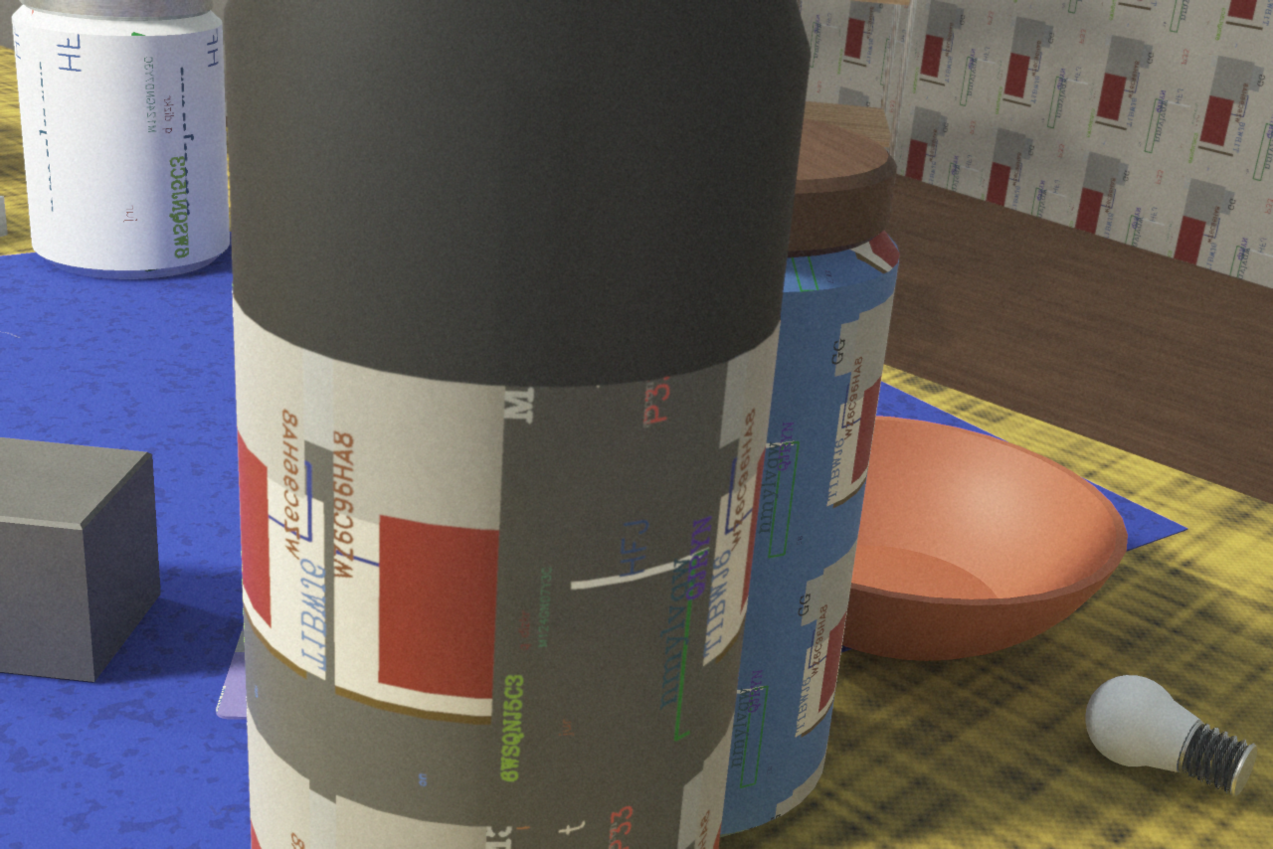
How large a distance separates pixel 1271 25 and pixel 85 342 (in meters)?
3.017

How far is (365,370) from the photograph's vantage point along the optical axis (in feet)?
0.584

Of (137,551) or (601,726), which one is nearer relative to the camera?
(601,726)

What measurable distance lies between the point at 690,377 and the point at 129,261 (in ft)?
1.708

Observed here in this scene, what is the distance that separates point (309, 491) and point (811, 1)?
403.9 cm

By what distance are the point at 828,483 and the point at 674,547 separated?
11.4 centimetres

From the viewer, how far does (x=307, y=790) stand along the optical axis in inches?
8.19

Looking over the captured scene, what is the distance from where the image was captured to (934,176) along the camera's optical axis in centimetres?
382.1

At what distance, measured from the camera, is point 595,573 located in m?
0.189

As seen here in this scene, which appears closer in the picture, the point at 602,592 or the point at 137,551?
the point at 602,592

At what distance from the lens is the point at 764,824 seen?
1.122 ft

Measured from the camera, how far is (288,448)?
0.622ft

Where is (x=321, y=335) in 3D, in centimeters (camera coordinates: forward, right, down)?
(18.0, -3.8, -1.1)

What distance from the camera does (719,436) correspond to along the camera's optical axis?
0.633 feet

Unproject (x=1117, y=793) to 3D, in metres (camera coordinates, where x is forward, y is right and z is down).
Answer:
(0.363, 0.117, 0.090)

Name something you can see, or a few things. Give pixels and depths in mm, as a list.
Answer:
- bulb [1164, 735]: 360 mm

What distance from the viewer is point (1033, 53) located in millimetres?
3520

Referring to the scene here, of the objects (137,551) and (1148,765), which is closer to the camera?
(1148,765)
